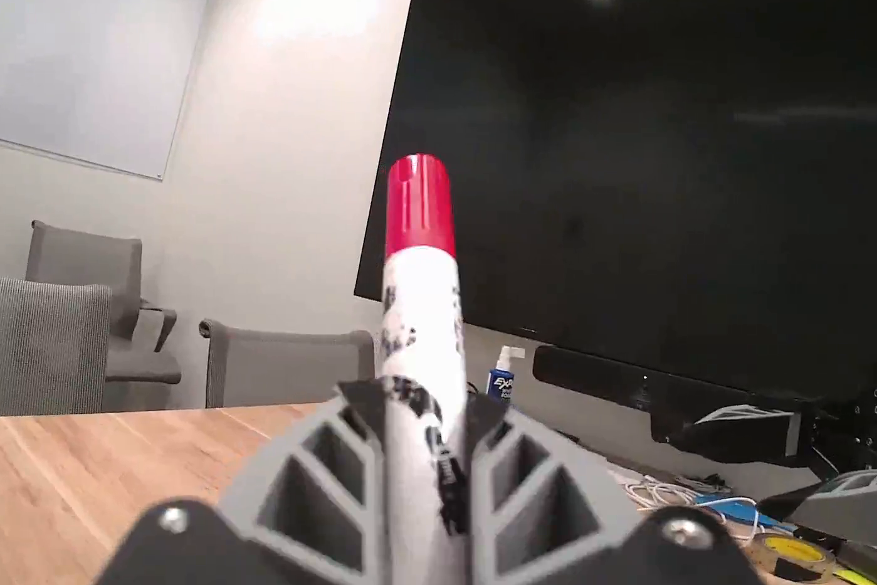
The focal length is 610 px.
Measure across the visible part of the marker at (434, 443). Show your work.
True span ~ 1.3 cm
Opposite edges: (385, 444), (461, 443)
Span in the image = sqrt((461 - 385)**2 + (444 - 443)**2) = 76 px
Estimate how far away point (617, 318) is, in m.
1.149
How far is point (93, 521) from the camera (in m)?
0.547
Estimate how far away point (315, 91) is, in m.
2.059
